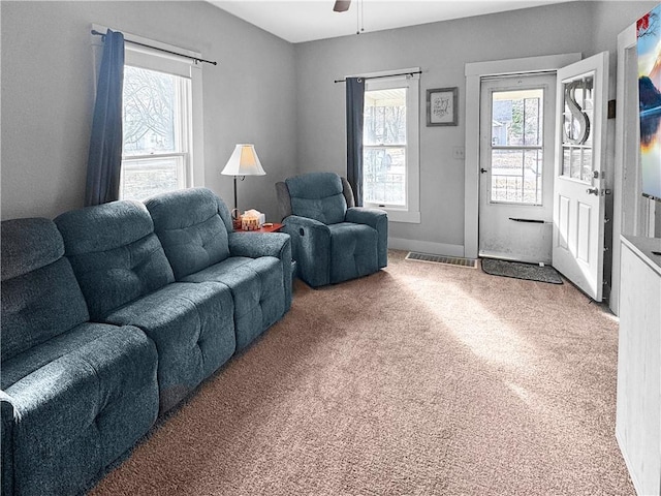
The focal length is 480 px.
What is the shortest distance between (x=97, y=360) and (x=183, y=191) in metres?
1.76

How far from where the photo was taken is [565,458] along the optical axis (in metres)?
1.93

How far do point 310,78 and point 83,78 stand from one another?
126 inches

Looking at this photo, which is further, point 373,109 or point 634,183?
point 373,109

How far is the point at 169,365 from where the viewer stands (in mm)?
2248

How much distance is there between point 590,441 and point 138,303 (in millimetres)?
2224

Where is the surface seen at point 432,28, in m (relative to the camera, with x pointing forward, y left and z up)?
(5.07, -1.08, 2.33)

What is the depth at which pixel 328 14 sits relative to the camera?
15.3 feet

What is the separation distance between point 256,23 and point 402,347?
11.9ft

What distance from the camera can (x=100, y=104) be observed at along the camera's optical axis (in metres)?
3.04

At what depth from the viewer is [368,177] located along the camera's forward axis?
5.76 m

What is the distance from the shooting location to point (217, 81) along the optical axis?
4.35 m

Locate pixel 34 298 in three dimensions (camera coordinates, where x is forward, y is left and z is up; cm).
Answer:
(213, 132, -22)

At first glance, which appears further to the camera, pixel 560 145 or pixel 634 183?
pixel 560 145

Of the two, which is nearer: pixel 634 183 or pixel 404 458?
pixel 404 458

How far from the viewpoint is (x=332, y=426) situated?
2184 mm

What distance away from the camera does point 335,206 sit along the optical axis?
16.1 ft

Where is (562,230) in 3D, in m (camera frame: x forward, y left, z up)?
(4.43, -2.15, 0.16)

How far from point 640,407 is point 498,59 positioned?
4.07 metres

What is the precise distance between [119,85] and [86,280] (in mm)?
1405

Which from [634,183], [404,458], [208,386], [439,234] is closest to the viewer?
[404,458]

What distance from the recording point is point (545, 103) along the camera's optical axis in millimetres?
4758

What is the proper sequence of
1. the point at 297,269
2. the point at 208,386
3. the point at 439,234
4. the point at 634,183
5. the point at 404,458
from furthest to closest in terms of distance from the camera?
the point at 439,234 > the point at 297,269 > the point at 634,183 > the point at 208,386 > the point at 404,458
